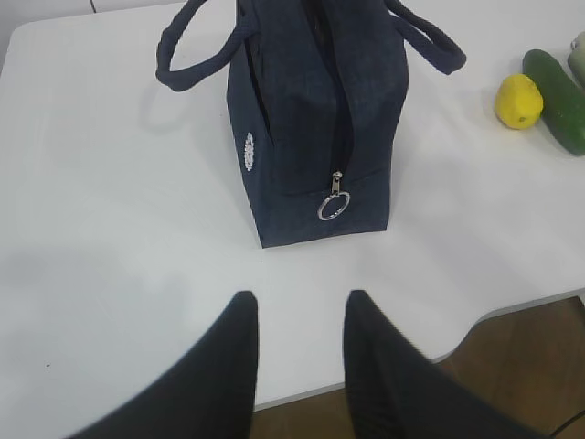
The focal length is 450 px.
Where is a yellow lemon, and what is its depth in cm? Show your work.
Pixel: (518, 100)
Edges: (519, 73), (519, 129)
Apparent size = 129 - 73 = 56 px
True size ≈ 6.1 cm
Depth = focal length × true size / apparent size = 450 × 6.1 / 56 = 49.0 cm
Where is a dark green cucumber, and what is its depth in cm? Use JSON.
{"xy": [558, 87], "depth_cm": 48.7}
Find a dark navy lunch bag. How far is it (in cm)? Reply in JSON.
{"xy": [315, 120], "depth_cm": 30.5}
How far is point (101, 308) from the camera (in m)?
0.385
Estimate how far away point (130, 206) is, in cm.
44.7
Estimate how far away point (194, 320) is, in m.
0.380
